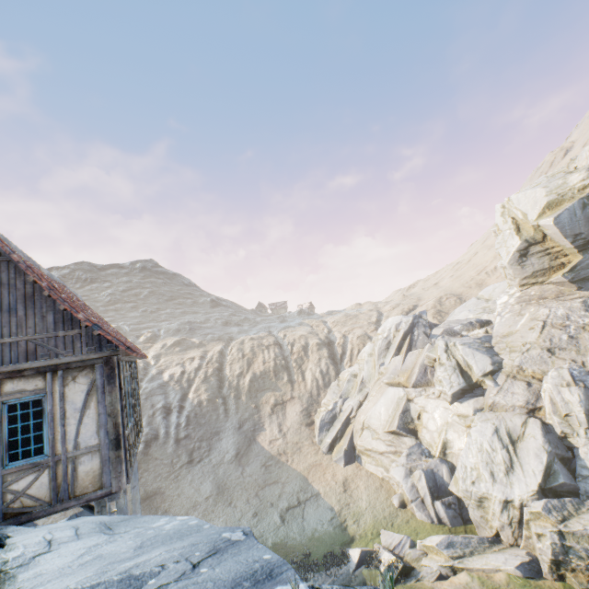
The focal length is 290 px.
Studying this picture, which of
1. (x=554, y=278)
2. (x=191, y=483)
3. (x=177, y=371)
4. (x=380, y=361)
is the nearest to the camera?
(x=554, y=278)

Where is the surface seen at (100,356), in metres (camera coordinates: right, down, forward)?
(-4.49, 1.44, 6.83)

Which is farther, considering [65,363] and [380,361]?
[380,361]

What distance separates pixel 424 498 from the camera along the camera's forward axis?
59.6 ft

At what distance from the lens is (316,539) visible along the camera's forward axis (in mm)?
17781

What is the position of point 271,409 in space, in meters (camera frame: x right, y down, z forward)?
(-2.55, 13.04, 33.25)

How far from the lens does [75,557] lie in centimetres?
424

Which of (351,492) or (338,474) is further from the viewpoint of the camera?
(338,474)

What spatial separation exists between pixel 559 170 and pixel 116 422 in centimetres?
3411

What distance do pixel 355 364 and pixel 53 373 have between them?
32981mm

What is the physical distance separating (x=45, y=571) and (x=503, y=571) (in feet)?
57.0

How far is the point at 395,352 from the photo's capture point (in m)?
29.9

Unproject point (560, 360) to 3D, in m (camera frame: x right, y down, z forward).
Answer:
(16.82, 4.17, 18.66)

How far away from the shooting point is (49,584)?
3629 millimetres

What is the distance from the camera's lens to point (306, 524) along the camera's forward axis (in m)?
19.1

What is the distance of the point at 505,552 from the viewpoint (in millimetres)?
13828

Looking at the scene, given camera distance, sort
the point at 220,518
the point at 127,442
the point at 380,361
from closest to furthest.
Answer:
the point at 127,442, the point at 220,518, the point at 380,361

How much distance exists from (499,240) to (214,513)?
108 ft

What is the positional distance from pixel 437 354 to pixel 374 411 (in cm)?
743

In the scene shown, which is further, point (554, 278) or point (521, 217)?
point (521, 217)

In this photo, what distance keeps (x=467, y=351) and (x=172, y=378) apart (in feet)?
116

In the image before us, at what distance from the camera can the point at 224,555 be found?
3.66 meters

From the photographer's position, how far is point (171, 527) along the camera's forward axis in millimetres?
4750
